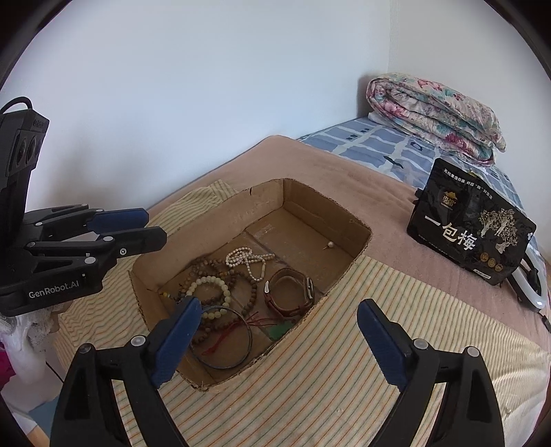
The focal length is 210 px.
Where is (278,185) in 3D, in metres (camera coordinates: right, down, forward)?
(0.002, -0.082, 0.319)

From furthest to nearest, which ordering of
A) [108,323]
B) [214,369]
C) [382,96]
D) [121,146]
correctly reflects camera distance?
[382,96] → [121,146] → [108,323] → [214,369]

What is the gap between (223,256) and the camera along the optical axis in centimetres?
28.9

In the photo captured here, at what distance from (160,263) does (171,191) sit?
0.246 meters

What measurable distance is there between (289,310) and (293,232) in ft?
0.428

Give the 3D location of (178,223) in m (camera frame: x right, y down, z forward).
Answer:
(-0.169, -0.026, 0.336)

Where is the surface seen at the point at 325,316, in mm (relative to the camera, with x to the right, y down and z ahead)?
(57, 91, 234)

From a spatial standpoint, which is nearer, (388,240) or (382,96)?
(388,240)

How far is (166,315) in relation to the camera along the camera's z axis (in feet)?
0.718

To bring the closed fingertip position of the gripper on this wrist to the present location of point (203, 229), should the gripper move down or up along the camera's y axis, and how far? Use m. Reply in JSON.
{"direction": "up", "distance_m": 0.049}

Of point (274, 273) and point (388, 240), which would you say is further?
point (388, 240)

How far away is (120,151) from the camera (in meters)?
0.284

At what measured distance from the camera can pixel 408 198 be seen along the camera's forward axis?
15.43 inches

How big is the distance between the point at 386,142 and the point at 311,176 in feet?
1.526

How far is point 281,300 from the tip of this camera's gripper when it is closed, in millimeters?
120

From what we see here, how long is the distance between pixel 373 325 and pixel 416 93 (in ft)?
3.433

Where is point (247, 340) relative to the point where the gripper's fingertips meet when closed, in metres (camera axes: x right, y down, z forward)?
(-0.033, 0.074, 0.081)

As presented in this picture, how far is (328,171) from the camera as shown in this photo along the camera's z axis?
1.496 ft

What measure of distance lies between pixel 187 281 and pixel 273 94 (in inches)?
20.53

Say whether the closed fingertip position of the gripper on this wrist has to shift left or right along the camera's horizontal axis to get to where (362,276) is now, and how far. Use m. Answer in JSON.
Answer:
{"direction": "right", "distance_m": 0.115}

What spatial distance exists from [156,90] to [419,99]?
3.307 ft

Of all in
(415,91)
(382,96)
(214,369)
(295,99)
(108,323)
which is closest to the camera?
(214,369)

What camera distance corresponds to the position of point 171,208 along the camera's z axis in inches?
14.26

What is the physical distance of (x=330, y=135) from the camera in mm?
689

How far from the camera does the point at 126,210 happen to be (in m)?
0.149

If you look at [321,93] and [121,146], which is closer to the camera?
[121,146]

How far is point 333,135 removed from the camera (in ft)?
2.258
